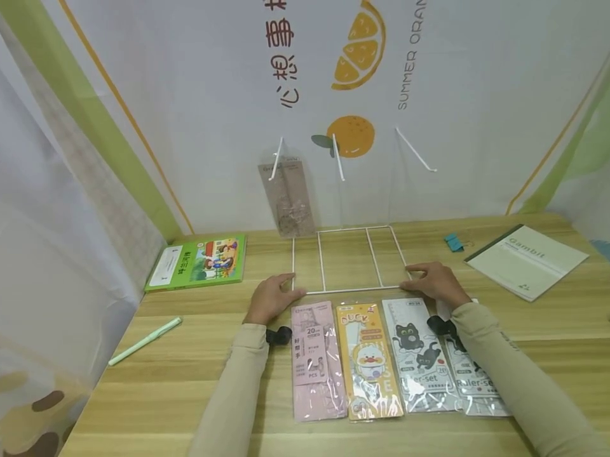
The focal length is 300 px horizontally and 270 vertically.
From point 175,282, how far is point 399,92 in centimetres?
63.9

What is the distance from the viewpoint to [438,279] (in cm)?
51.7

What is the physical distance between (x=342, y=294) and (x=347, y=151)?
334 mm

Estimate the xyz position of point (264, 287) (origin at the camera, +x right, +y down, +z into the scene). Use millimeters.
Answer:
(-78, 128, 579)

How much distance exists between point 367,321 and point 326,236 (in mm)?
269

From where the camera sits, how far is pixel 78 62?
1.398 feet

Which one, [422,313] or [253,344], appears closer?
[253,344]

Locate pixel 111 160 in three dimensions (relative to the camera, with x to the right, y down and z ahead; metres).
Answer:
(-0.357, -0.139, 0.551)

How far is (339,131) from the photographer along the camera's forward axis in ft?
1.933

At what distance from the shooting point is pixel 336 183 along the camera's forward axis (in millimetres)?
696

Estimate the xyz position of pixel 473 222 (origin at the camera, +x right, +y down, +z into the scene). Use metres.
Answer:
(0.417, -0.015, 0.730)

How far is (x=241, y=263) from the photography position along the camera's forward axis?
0.703 m

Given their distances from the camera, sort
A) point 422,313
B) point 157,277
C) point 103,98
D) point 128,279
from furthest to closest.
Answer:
point 157,277 > point 128,279 > point 422,313 > point 103,98

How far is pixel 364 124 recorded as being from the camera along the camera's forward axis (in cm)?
58.0

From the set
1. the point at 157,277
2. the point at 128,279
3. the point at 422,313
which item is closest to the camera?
the point at 422,313

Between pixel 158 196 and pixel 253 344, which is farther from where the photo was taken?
pixel 158 196

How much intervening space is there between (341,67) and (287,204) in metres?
0.288

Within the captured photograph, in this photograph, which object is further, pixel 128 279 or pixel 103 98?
pixel 128 279

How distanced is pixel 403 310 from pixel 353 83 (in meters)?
0.471

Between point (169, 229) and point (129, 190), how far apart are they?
16.5 centimetres

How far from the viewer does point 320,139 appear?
610 millimetres

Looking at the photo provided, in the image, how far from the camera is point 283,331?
0.541 metres

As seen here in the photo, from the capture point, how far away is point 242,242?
29.54 inches
